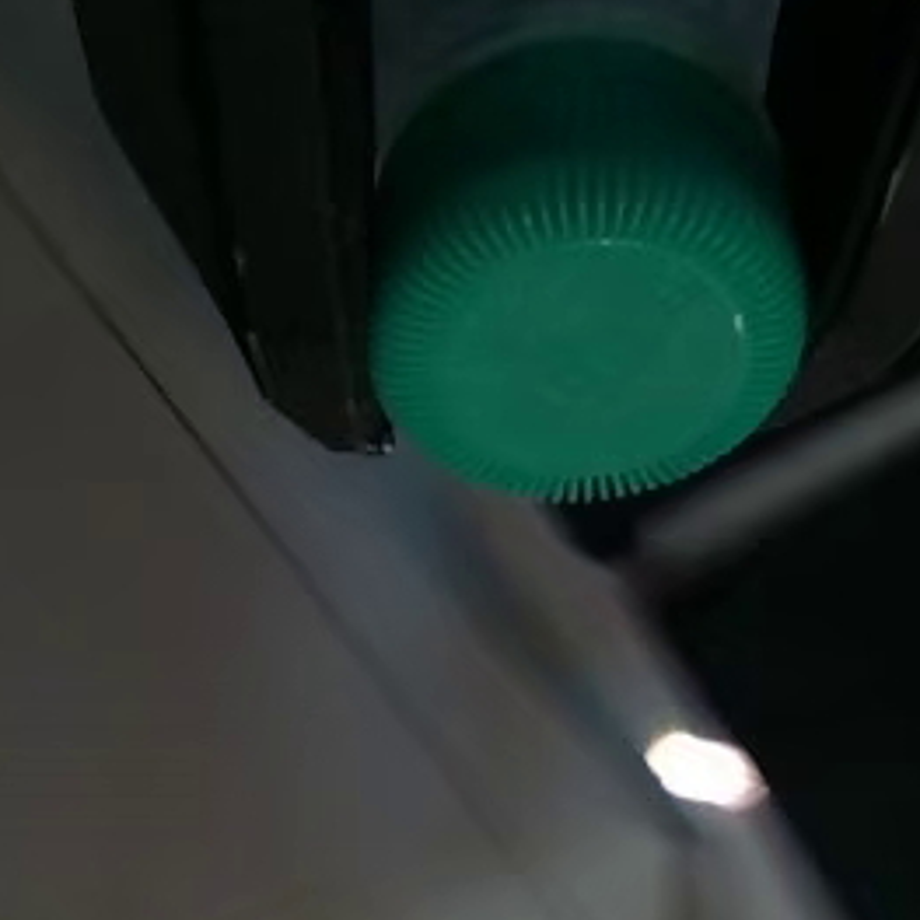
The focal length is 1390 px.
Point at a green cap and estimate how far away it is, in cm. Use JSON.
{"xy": [589, 271], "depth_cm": 7.4}
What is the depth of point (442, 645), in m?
0.88
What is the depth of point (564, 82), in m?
0.07
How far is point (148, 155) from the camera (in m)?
0.08
